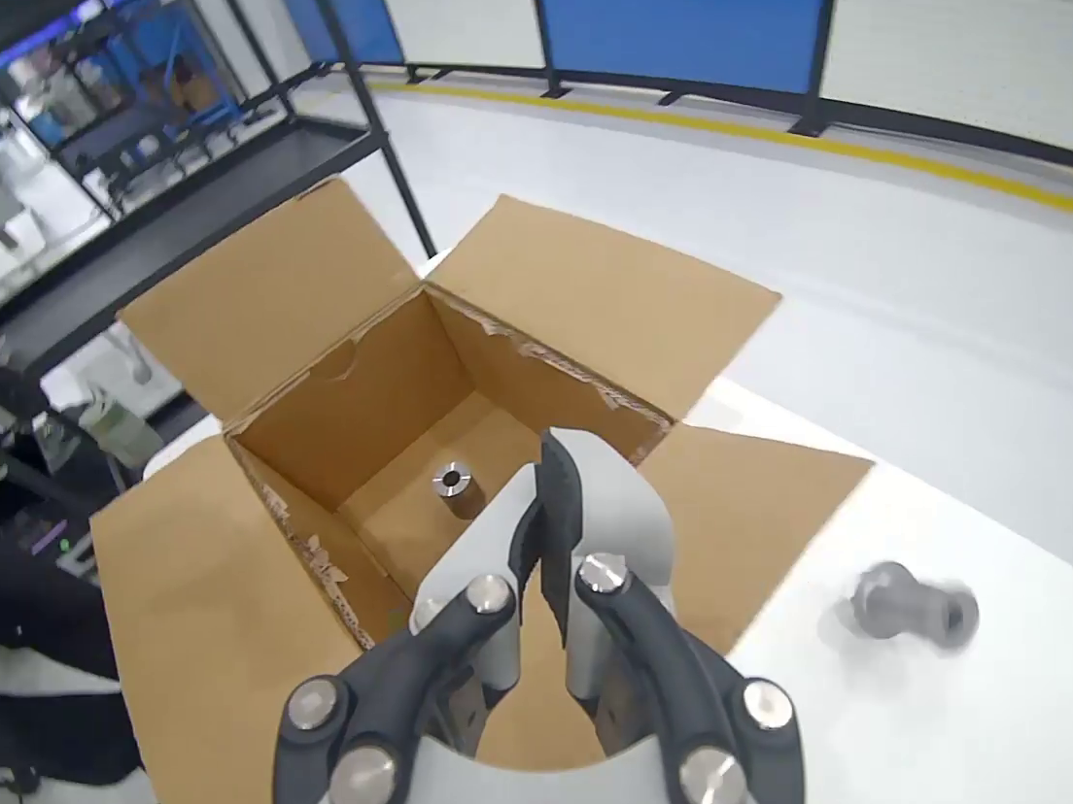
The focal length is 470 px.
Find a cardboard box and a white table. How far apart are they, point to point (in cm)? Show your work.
Cardboard box: pixel (272, 317), depth ~ 40.0 cm
White table: pixel (972, 756), depth ~ 29.8 cm
Difference in the image plane ~ 62.3 cm
Depth difference = 40.0 - 29.8 = 10.2 cm
Straight-line distance = sqrt(difference in the image plane**2 + depth difference**2) = sqrt(62.3**2 + 10.2**2) = 63.1 cm
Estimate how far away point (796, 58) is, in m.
1.84
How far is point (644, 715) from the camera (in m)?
0.07
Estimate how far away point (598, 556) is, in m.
0.09
